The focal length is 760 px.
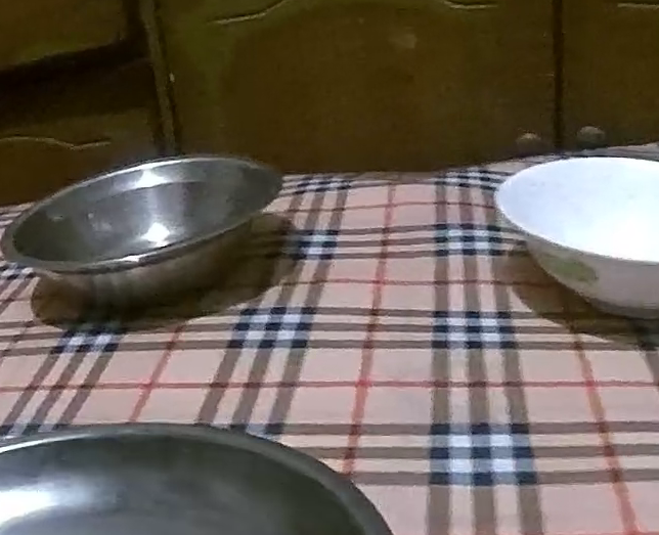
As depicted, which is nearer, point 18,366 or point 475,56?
point 18,366

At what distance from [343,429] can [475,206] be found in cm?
23.8

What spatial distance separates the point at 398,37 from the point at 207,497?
569mm

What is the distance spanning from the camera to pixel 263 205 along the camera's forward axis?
16.14 inches

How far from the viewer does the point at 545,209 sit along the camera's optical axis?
16.42 inches

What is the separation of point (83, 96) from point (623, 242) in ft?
1.86

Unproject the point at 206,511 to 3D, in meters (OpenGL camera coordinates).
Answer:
(-0.034, -0.065, -0.197)

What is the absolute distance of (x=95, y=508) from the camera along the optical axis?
0.21m

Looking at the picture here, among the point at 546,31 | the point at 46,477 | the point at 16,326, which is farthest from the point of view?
the point at 546,31

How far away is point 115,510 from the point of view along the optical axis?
8.12 inches

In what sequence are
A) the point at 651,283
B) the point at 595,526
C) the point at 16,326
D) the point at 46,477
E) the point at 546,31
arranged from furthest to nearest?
the point at 546,31
the point at 16,326
the point at 651,283
the point at 595,526
the point at 46,477

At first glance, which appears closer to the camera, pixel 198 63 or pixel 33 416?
pixel 33 416

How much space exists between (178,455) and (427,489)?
100 millimetres

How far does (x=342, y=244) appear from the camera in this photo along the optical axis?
0.47 meters

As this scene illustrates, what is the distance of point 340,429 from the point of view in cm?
30.4

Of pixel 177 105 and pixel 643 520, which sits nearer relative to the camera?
pixel 643 520

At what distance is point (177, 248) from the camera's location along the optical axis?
1.236 ft

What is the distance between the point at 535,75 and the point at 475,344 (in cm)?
40.6

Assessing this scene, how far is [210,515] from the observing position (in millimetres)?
195

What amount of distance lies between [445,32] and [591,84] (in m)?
0.14

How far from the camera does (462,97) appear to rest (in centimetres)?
69.7

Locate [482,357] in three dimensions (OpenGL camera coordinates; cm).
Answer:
(7.0, -4.0, -34.5)

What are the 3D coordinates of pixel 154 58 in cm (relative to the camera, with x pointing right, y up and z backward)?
(-17.3, 21.4, -73.3)
